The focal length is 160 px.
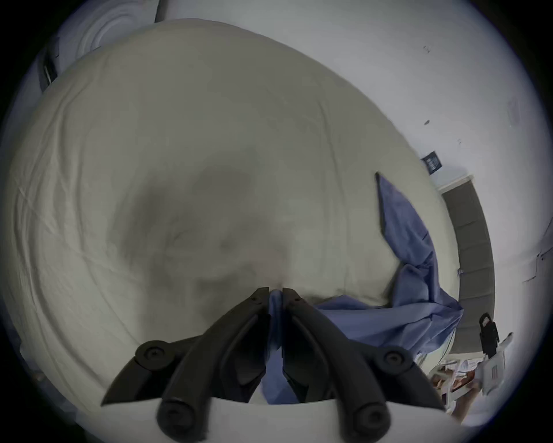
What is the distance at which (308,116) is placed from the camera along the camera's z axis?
0.200 metres

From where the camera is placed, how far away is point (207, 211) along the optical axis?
0.109 metres

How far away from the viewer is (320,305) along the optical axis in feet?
0.437

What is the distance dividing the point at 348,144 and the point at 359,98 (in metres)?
0.437

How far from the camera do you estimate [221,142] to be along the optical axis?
5.02 inches

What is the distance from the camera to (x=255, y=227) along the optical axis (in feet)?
0.400

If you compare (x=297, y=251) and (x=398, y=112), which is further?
(x=398, y=112)

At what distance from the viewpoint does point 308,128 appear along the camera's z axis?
18.9cm

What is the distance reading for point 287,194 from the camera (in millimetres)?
142

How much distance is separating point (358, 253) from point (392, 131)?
650mm

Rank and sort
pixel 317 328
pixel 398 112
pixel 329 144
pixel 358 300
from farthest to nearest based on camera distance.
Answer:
1. pixel 398 112
2. pixel 329 144
3. pixel 358 300
4. pixel 317 328

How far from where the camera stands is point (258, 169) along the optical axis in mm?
136

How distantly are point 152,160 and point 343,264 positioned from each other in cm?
19.4

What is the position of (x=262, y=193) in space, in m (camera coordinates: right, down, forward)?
(-0.012, -0.023, 0.132)

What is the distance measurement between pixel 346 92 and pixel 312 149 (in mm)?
405

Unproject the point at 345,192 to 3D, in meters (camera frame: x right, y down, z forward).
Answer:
(0.082, -0.036, 0.182)

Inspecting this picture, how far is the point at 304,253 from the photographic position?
0.445 feet

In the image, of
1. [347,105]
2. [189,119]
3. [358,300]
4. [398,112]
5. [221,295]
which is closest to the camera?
[221,295]

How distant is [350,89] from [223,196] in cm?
64.1

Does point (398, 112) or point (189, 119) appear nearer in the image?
point (189, 119)

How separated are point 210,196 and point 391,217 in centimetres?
25.3

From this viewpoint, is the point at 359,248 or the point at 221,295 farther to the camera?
the point at 359,248

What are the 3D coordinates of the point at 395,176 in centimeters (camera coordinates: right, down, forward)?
(26.6, -10.2, 29.7)
